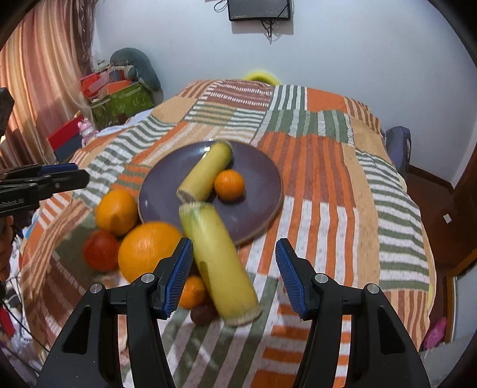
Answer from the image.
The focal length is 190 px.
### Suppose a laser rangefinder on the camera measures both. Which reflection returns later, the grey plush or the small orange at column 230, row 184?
The grey plush.

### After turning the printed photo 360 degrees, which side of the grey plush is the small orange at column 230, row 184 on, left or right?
Right.

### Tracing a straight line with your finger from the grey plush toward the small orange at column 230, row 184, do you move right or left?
Right.

